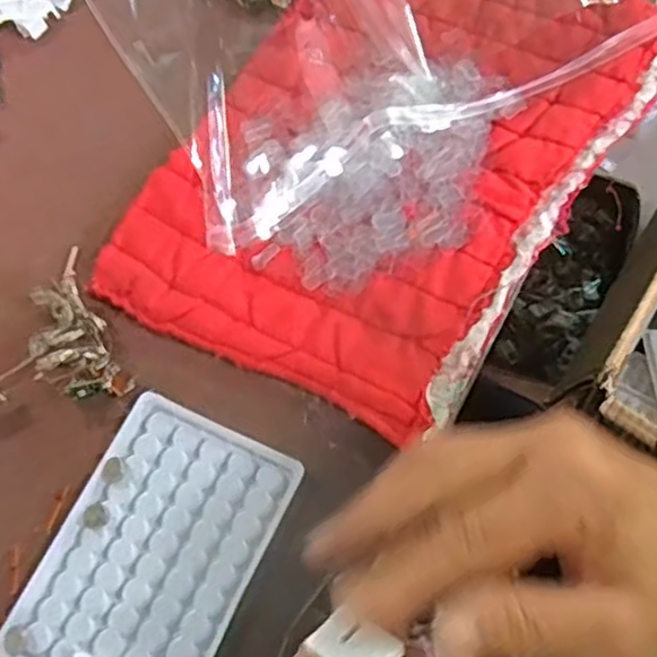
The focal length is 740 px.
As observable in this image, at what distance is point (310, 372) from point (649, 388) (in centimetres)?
61.4

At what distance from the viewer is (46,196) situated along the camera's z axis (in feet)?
1.487

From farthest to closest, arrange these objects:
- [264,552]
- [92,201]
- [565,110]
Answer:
[92,201], [565,110], [264,552]

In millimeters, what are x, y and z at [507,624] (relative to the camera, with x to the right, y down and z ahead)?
(55, 90, 232)

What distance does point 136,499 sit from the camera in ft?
1.212

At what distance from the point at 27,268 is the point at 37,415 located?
0.307 ft

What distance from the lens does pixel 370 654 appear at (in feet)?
0.794

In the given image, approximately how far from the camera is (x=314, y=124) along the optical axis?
1.388 feet

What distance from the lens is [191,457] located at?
372 millimetres

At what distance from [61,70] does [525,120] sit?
30.3 centimetres

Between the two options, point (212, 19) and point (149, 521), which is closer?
point (149, 521)

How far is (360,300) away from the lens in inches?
15.18

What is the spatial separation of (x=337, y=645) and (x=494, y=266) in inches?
8.02

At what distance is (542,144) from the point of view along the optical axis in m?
0.398

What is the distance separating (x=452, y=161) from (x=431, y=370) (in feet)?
0.397

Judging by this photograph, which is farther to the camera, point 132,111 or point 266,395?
point 132,111

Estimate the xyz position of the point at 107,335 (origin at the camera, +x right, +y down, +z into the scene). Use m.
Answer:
(-0.115, 0.003, 0.399)

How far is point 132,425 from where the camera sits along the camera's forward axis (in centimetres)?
38.1

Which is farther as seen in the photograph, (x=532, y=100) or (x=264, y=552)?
(x=532, y=100)

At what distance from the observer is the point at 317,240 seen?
399 millimetres

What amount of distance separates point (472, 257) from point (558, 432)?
0.147m

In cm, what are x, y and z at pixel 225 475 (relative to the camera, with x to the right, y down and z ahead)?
(-4.9, 7.0, 36.6)

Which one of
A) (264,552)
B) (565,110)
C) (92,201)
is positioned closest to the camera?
(264,552)
